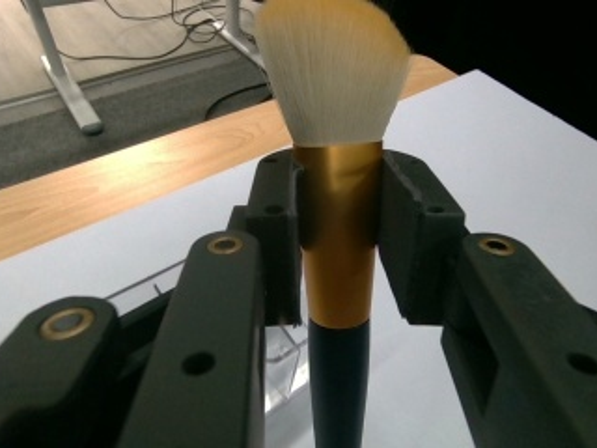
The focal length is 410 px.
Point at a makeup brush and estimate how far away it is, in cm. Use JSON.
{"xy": [333, 47], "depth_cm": 9.3}
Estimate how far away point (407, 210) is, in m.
0.09
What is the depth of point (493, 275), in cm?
7.1
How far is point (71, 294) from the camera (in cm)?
28.1
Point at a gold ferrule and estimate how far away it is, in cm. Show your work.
Pixel: (340, 178)
Edge pixels: (337, 147), (350, 327)
Size in pixels = sqrt((350 - 337)**2 + (327 - 147)**2) = 180 px
Real size ~ 4.7 cm
Depth = focal length * real size / size in pixels = 410 * 4.7 / 180 = 10.7 cm
